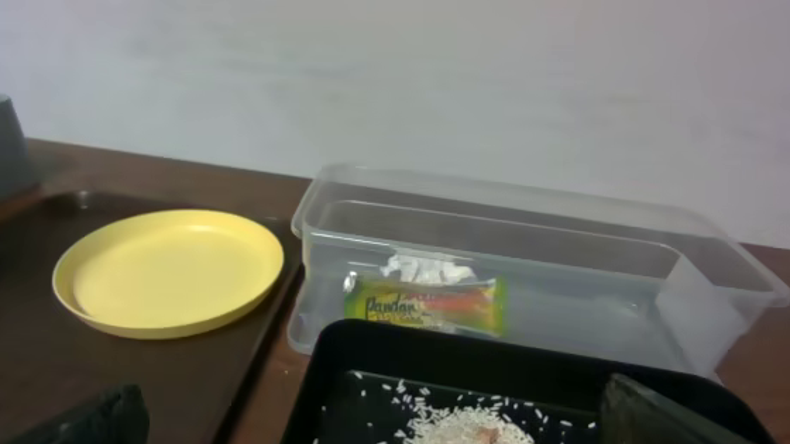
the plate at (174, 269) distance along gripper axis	28.9cm
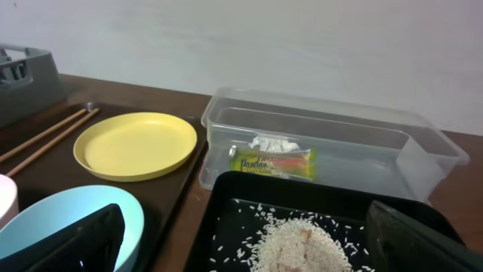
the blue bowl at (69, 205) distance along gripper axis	12.5cm
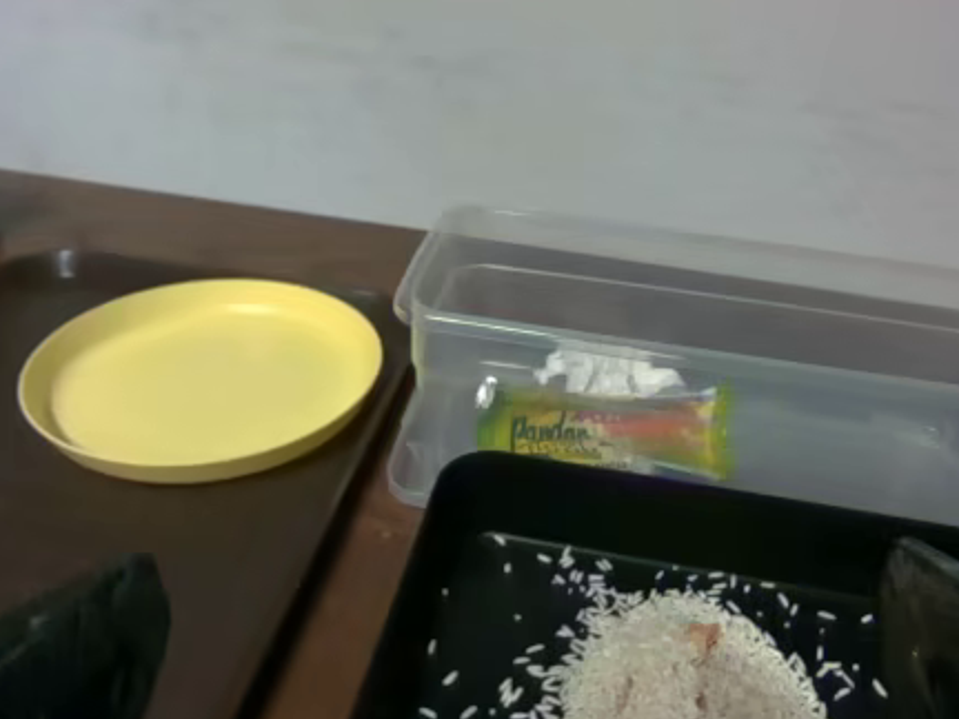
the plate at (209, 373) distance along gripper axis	28.9cm
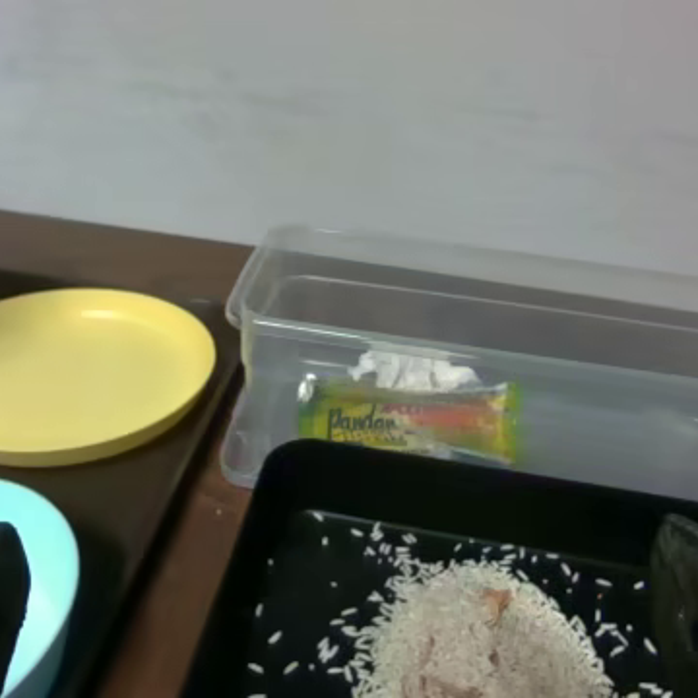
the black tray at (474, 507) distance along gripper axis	17.5cm
